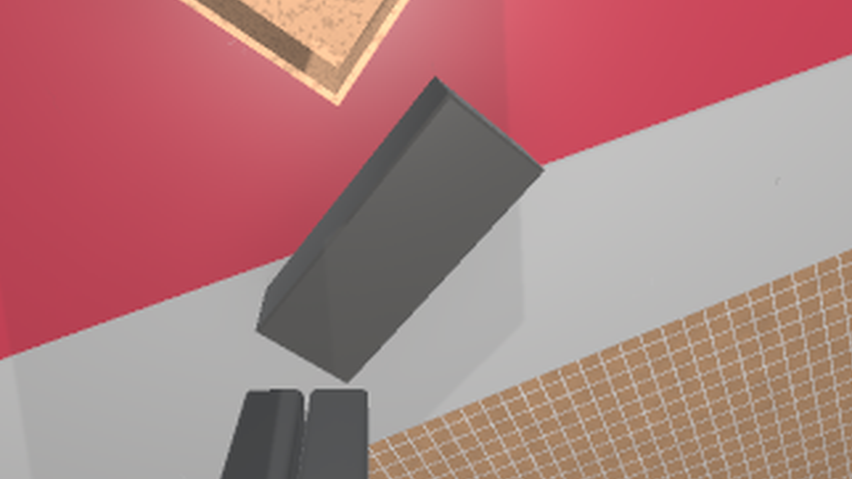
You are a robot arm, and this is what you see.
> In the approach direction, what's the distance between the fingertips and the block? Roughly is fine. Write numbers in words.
Twelve centimetres.
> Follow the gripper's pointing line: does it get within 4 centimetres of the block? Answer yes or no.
Yes.
